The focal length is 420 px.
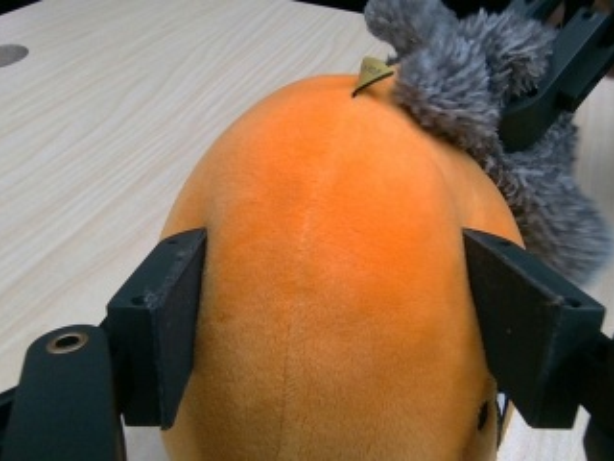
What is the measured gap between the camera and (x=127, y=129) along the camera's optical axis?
28.5cm

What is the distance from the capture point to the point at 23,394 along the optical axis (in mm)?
53

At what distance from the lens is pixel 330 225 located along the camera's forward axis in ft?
0.261

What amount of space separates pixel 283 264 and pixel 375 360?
0.024 m

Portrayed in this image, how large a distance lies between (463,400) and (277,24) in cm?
42.0

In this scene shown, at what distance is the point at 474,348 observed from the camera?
84 millimetres

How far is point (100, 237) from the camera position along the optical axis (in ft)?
0.712

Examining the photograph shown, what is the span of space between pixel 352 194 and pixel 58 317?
16.5 centimetres

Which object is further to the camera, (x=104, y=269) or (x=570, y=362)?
(x=104, y=269)

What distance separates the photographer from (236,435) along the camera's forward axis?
75 mm

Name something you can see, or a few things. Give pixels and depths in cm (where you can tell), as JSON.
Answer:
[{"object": "small brown stem", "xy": [371, 68]}, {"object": "orange plush ball", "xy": [330, 221], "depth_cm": 8.0}]

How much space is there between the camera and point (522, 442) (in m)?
0.154

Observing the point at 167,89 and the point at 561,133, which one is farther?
the point at 167,89

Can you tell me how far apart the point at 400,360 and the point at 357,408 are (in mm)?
11

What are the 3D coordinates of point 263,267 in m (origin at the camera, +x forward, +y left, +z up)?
(0.080, 0.008, -0.007)

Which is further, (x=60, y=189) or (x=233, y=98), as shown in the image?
(x=233, y=98)

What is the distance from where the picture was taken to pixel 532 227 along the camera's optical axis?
131mm

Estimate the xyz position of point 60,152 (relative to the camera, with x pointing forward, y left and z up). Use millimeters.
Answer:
(265, 161, 51)
